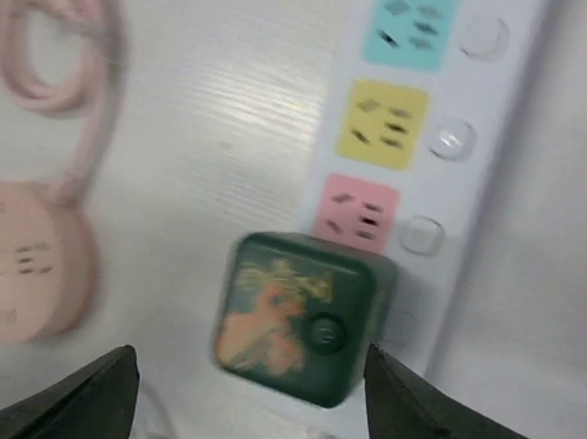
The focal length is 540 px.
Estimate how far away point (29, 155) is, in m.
0.346
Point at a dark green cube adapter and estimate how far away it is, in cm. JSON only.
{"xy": [304, 308], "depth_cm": 19.6}
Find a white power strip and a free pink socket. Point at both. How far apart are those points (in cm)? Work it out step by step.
White power strip: pixel (442, 36), depth ≈ 22.3 cm
Free pink socket: pixel (357, 211), depth ≈ 24.4 cm
Offset across the image ≈ 7.7 cm
Depth offset = 24.4 - 22.3 = 2.1 cm
Total distance = sqrt(offset across the image^2 + depth offset^2) = sqrt(7.7^2 + 2.1^2) = 8.0 cm
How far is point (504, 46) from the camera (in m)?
0.215
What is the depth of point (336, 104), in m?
0.243
